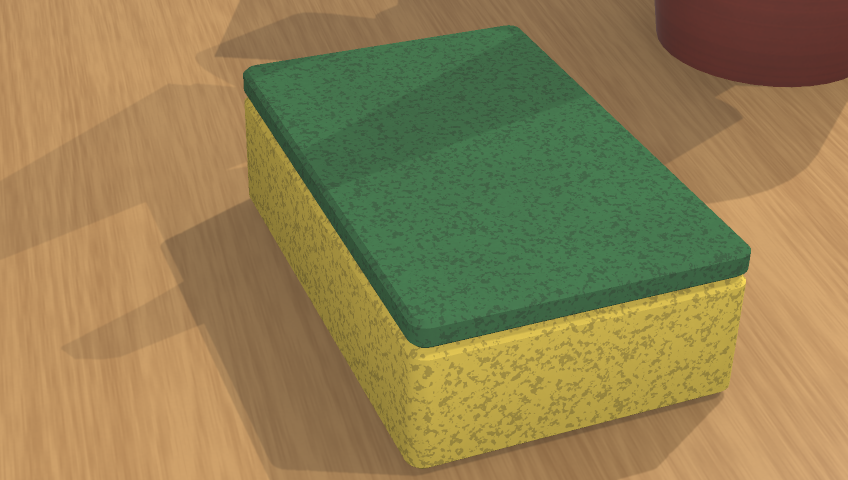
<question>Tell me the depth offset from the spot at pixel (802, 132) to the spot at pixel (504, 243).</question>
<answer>about -0.112 m</answer>
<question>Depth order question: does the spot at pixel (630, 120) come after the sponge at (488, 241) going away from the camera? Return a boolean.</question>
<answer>true</answer>
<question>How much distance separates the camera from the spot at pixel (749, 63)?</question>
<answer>about 0.415 m</answer>
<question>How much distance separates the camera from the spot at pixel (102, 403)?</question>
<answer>about 0.298 m</answer>
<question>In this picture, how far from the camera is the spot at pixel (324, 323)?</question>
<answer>about 0.318 m</answer>
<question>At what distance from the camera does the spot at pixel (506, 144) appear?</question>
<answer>about 0.317 m</answer>
